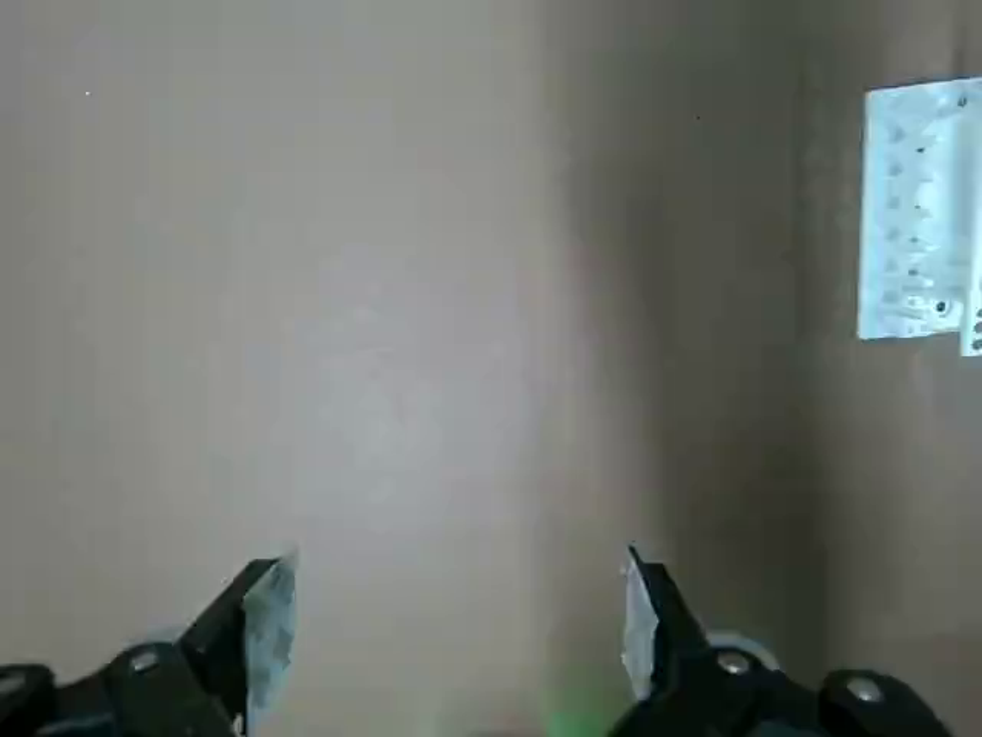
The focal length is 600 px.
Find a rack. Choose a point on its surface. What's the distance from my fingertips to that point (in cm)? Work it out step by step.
Where the fingertips would meet: at (462, 570), depth: about 15.6 cm
Rack: at (918, 209), depth: about 52.5 cm
Ahead = object depth - fingertip depth = 52.5 - 15.6 = 36.9 cm
Right of the fingertips: about 38.6 cm
Down from the fingertips: about -20.0 cm
Straight-line distance = sqrt(ahead^2 + right^2 + down^2) = sqrt(36.9^2 + 38.6^2 + (-20.0)^2) = 57.0 cm
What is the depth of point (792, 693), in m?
0.097
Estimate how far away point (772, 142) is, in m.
0.530
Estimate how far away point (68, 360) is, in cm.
58.7
